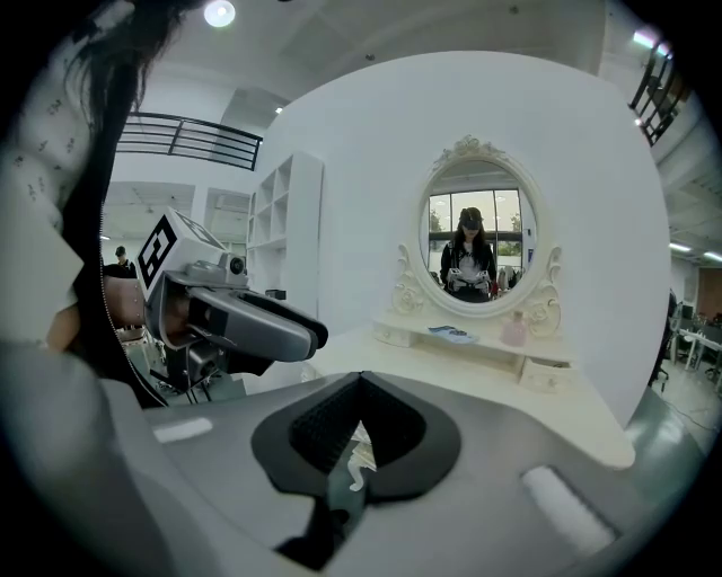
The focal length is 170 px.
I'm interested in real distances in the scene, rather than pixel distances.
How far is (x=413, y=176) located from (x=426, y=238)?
31.2 centimetres

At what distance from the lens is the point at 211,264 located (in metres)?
0.125

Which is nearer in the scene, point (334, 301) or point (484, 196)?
point (484, 196)

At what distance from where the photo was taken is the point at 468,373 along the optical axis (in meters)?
0.443

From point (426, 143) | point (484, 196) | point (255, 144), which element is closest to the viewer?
point (484, 196)

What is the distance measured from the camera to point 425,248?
695 millimetres

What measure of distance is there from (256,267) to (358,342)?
49.24 inches

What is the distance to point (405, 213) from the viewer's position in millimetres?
721

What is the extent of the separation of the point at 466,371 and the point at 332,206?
1173 millimetres

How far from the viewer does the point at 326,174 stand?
1131 mm

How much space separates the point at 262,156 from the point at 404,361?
3.666 meters

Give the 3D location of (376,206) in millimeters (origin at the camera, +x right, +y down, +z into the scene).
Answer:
(73, -428, 856)

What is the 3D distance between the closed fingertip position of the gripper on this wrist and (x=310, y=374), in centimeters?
50.8

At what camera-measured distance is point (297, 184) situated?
1.023 metres

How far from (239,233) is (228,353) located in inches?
159.82

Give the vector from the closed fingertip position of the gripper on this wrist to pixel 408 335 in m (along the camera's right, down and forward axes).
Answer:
(0.182, 0.129, 0.512)

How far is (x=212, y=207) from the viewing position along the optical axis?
263.9 centimetres

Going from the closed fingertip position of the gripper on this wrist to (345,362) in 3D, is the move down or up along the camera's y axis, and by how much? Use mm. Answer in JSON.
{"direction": "down", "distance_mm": 196}

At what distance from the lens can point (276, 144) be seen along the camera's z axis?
184.4 centimetres

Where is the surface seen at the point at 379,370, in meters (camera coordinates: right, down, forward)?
(0.053, 0.257, 0.495)

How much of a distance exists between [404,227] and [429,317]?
0.407m

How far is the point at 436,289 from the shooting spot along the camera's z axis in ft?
2.141

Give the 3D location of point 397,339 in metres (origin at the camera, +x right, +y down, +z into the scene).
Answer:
(0.138, 0.206, 0.645)

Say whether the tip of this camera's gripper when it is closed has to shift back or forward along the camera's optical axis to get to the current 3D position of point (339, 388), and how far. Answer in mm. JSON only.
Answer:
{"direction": "back", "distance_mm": 22}

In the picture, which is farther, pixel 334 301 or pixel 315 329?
pixel 334 301

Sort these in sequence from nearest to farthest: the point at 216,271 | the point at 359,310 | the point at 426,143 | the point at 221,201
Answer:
1. the point at 216,271
2. the point at 426,143
3. the point at 359,310
4. the point at 221,201

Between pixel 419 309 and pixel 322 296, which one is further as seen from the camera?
pixel 322 296
